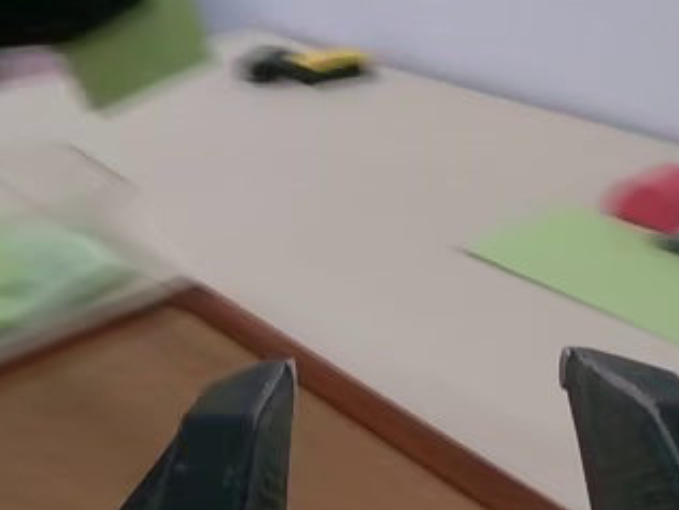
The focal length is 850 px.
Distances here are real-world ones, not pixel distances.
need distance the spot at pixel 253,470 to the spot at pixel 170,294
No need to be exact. 35 cm
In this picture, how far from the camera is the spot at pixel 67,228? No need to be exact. 47 cm
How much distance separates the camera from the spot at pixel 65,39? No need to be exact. 29 cm
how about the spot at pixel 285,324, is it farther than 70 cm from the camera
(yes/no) no
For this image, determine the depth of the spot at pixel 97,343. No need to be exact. 37 cm
